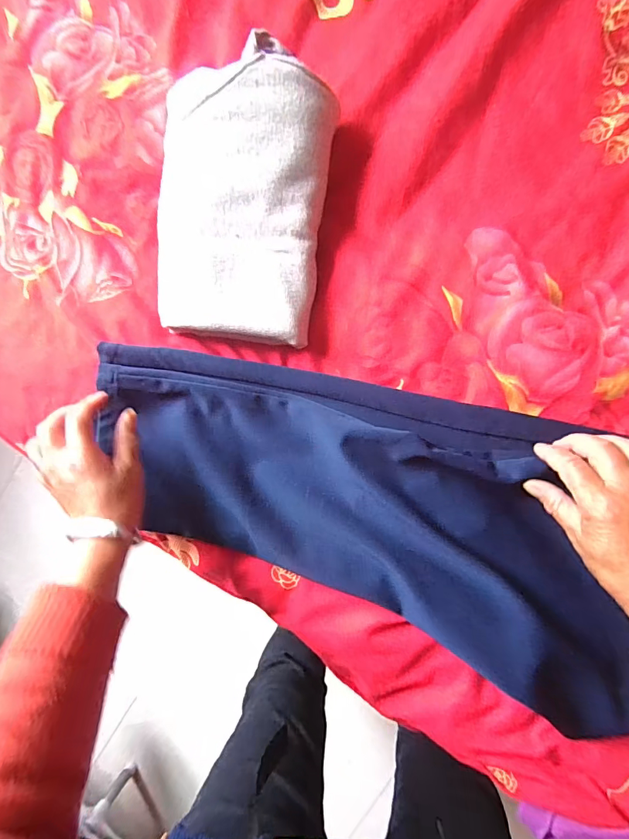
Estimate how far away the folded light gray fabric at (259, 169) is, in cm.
40.1
